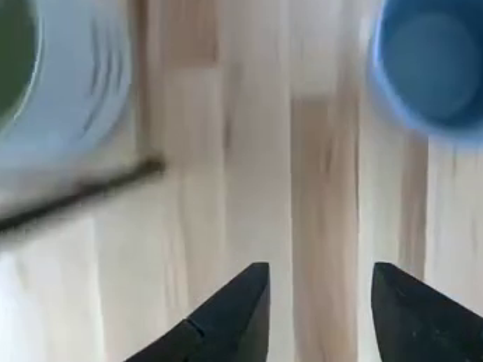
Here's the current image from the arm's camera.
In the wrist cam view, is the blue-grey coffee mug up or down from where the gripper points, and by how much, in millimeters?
45 mm up.
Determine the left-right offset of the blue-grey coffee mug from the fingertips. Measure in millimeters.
106 mm to the right.
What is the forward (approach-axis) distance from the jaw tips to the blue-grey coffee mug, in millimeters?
Around 194 mm.
